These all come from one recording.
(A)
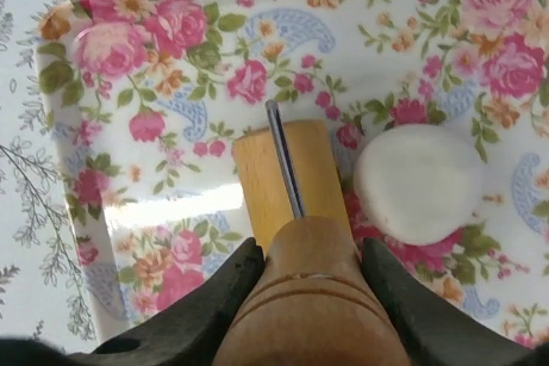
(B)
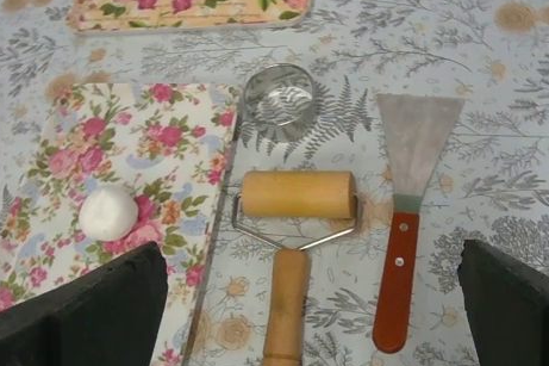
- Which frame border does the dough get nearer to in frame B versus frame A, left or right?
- left
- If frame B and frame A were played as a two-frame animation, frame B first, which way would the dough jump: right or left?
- right
